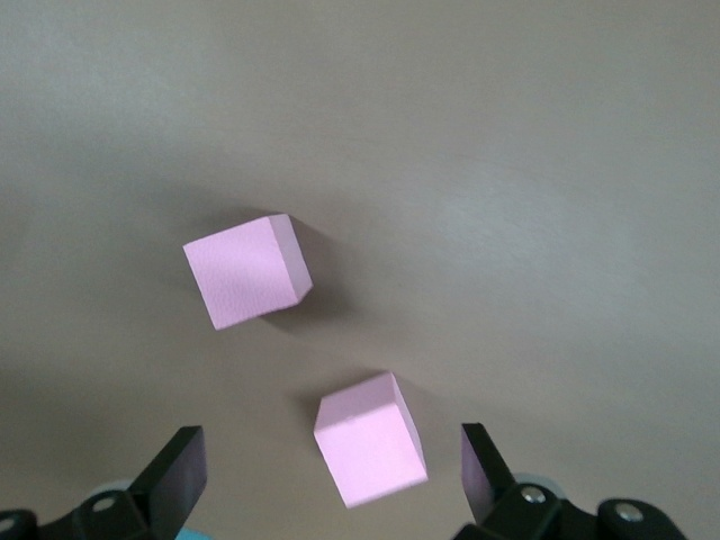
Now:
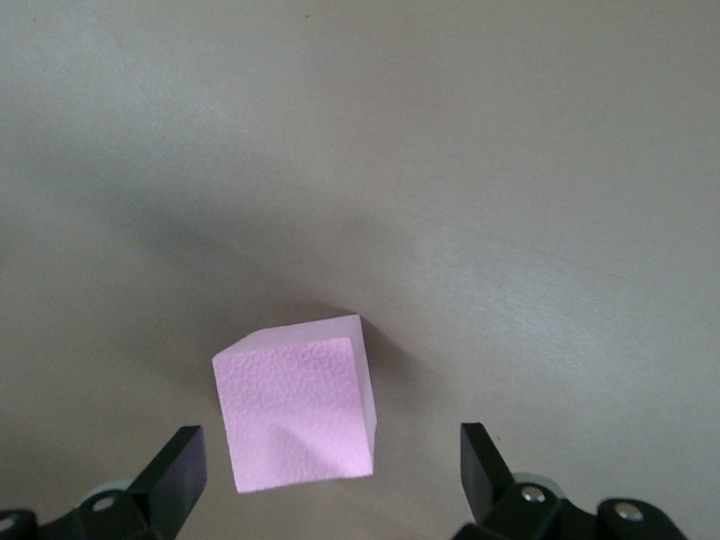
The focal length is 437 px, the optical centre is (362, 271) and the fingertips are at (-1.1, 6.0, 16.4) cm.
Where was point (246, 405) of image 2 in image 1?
[211, 272]
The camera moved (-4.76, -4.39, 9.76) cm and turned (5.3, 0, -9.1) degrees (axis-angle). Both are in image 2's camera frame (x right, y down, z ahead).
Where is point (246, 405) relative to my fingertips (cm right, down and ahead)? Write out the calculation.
Match in image 1: (211, 272)
Lens distortion: small
Corrected for the turn = (211, 272) rotated by (-5.3, 0, 9.1) degrees = (209, 288)
Parallax in y = 288 − 405 = -117 px
Pixels from centre = 288 − 271 = 17 px
Depth = (focal length × move down − pixels from centre × move ahead) ÷ parallax = (437 × (-4.39) − 17 × 9.76) ÷ (-117) = (-1918.43 − 165.92) ÷ (-117) = -2084.35 ÷ (-117) = 17.8 cm
Right of the camera = (x − centre x) × depth ÷ focal length = (246 − 362) × 17.8 ÷ 437 = -4.7 cm
Down from the camera = (y − centre y) × depth ÷ focal length = (405 − 271) × 17.8 ÷ 437 = 5.5 cm
From the fingertips = (right, down, depth) − fingertips = (-4.7, 5.5, 17.8) − (-1.1, 6.0, 16.4) = (-3.6, -0.5, 1.4) cm
Between the fingers? no
